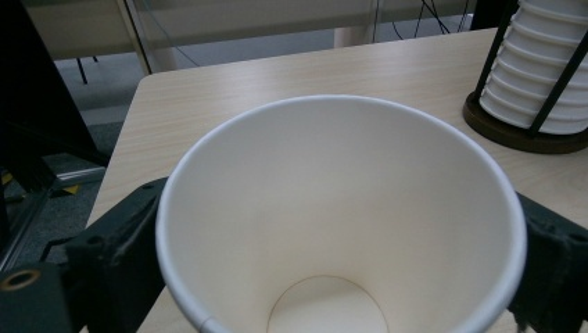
Can you tell how far point (265, 272) is from the camera (cm)? Answer: about 12.2 cm
What distance is the cup at (340, 224) from the camera at (cm)? Answer: about 12.6 cm
So how far away from us is point (357, 14) in this picture (cm)? Answer: about 157.1 cm
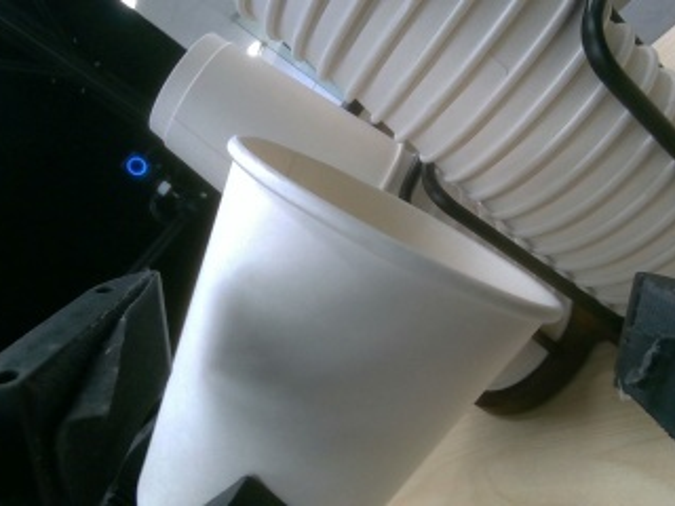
Can you tell how far the cup at (323, 357) is from the camera (cm)? Answer: about 8.5 cm
What distance is point (174, 203) from the camera at (cm)? Answer: about 150.2 cm
So how far away from us is point (296, 205) in this picture (cm)? Answer: about 7.9 cm
